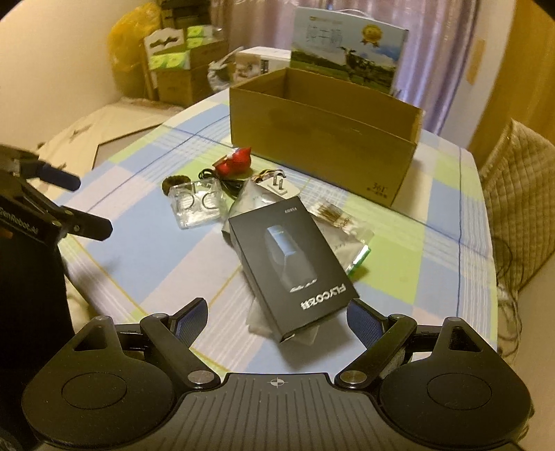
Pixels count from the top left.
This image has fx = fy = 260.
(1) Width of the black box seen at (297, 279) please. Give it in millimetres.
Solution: 82 millimetres.
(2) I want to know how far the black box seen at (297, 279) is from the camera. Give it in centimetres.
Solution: 22.6 centimetres.
